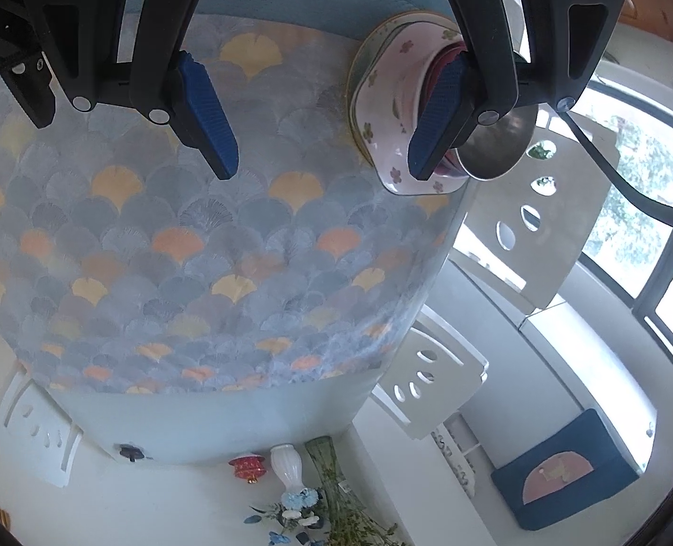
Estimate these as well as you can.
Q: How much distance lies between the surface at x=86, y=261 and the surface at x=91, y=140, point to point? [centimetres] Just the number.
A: 14.1
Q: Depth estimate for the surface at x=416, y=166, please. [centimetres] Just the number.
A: 10.8
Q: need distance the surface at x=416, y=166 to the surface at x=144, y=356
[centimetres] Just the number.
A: 44.8
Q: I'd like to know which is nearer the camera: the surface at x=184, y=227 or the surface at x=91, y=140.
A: surface at x=91, y=140
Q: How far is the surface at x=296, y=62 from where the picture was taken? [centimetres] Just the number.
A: 21.2
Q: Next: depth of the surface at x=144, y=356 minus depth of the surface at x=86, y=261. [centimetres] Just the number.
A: 12.3
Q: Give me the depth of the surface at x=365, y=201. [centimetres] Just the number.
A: 33.8
